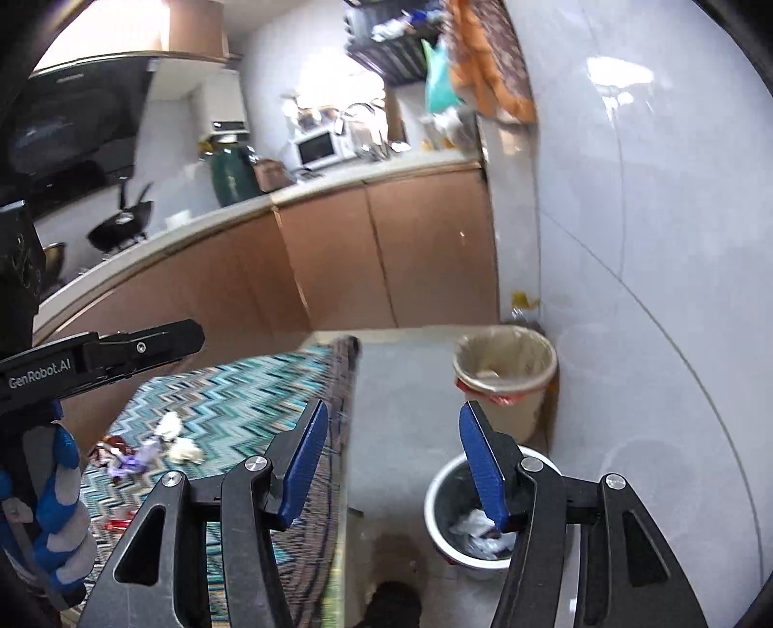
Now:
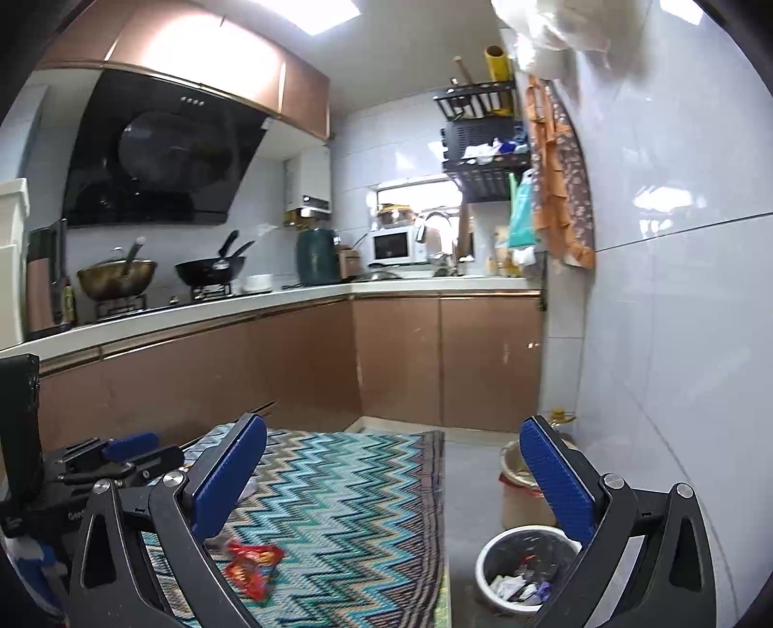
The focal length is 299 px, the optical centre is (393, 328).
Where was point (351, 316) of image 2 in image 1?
[279, 228]
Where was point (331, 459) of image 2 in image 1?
[232, 395]
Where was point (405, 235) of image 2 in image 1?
[328, 134]
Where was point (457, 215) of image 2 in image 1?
[384, 104]
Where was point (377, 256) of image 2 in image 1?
[303, 162]
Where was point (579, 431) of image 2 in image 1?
[548, 317]
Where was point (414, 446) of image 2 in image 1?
[321, 361]
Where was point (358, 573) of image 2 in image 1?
hidden
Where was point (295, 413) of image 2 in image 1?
[232, 347]
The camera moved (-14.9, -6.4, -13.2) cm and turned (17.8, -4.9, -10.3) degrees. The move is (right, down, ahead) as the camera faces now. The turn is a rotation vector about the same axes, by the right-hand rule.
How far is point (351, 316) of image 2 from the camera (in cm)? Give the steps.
Match in image 1: (279, 228)
Lens distortion: too large to triangulate
Depth by eye ≈ 149.8 cm
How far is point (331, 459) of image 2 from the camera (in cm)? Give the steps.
Match in image 1: (232, 395)
Lens distortion: too large to triangulate
Depth by eye ≈ 57.9 cm
